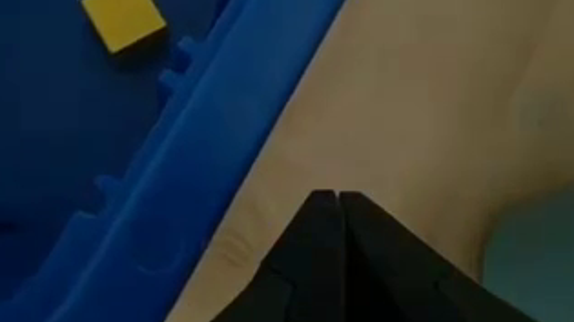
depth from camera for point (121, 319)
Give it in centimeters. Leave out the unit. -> 10.3
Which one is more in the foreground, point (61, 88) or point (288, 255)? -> point (288, 255)
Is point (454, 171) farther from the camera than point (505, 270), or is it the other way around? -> point (454, 171)
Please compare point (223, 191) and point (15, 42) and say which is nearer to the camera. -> point (223, 191)
